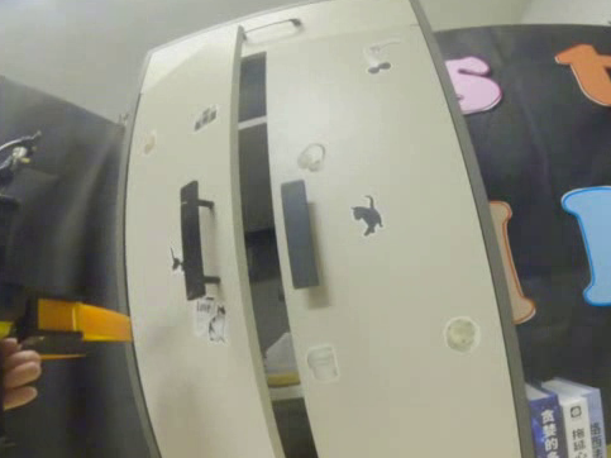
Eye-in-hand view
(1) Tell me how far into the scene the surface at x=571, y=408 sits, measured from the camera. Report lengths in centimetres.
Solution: 38.5
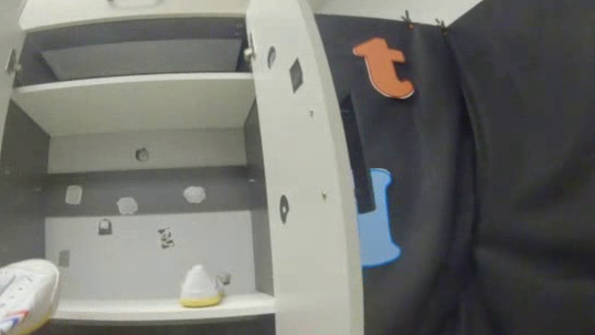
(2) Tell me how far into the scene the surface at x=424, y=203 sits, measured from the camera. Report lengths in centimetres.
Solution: 107.1
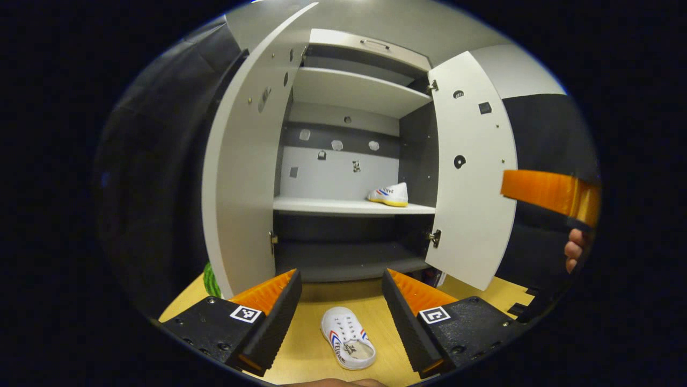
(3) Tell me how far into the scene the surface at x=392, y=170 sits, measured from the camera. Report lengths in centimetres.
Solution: 72.0
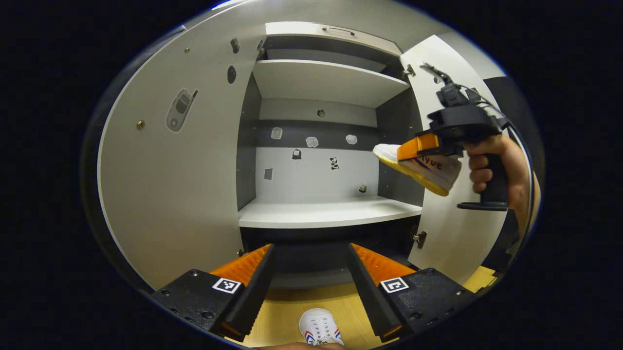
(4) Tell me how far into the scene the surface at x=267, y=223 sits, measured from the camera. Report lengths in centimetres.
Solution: 28.5
